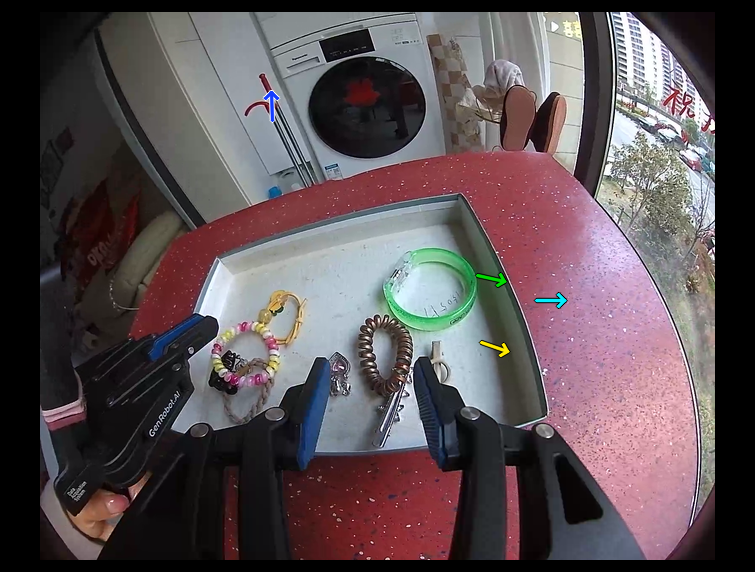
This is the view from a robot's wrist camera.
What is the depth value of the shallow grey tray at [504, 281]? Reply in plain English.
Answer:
16.6cm from the camera.
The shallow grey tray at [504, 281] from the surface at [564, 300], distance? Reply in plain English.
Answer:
7.2cm or so.
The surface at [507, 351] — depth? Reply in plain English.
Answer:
16.3cm, roughly.
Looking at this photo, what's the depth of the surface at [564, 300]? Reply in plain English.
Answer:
17.6cm or so.
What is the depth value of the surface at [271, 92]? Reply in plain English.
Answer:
63.3cm.
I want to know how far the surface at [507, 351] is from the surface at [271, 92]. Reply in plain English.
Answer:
Estimated: 98.6cm.
